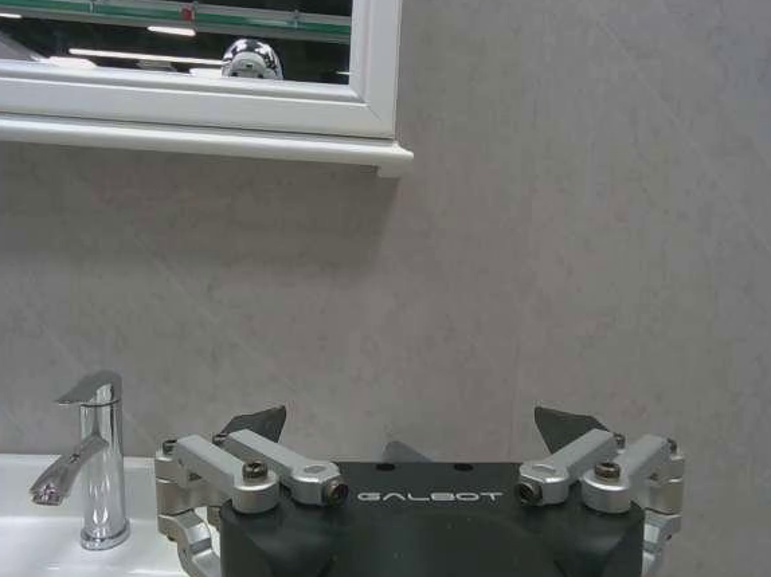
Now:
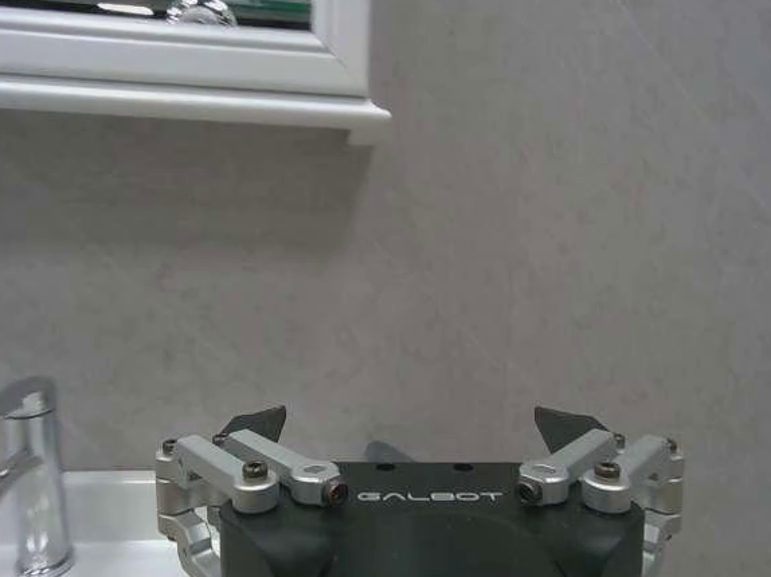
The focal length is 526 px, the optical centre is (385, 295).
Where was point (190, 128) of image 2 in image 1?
[239, 160]
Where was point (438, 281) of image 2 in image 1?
[454, 298]
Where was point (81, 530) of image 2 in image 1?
[134, 508]
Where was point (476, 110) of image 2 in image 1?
[491, 147]
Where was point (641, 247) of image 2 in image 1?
[643, 272]
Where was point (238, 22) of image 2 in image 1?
[285, 74]
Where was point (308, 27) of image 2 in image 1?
[345, 79]
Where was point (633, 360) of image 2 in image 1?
[635, 376]
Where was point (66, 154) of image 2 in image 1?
[135, 182]
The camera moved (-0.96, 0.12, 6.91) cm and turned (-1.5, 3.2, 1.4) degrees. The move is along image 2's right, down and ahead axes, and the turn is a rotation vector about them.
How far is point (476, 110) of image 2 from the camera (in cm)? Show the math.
Match in image 1: (491, 147)
Lens distortion: small
Corrected for the turn = (491, 147) rotated by (1.5, -3.2, -1.4) degrees = (458, 131)
Disparity in y = 131 - 110 = 21 px
Pixels from centre = 131 - 295 = -164 px
Depth = (focal length · move down - pixels from centre · move ahead) / disparity = (526 · 0.12 - (-164) · 6.91) / 21 = (63.12 - (-1133.24)) / 21 = 1196.36 / 21 = 57.0 cm
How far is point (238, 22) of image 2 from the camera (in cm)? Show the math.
Match in image 1: (285, 74)
Lens distortion: small
Corrected for the turn = (285, 74) rotated by (1.5, -3.2, -1.4) degrees = (247, 58)
Disparity in y = 58 - 22 = 36 px
Pixels from centre = 58 - 295 = -237 px
Depth = (focal length · move down - pixels from centre · move ahead) / disparity = (526 · 0.12 - (-237) · 6.91) / 36 = (63.12 - (-1637.67)) / 36 = 1700.79 / 36 = 47.2 cm
